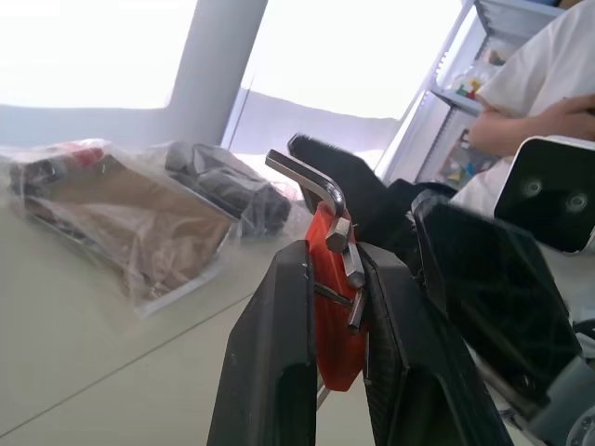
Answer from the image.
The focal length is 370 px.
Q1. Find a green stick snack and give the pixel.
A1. no green stick snack visible

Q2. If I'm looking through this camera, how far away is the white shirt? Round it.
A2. approx. 33 inches

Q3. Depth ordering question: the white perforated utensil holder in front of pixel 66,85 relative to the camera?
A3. no white perforated utensil holder in view

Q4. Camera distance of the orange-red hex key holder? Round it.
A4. approx. 3 inches

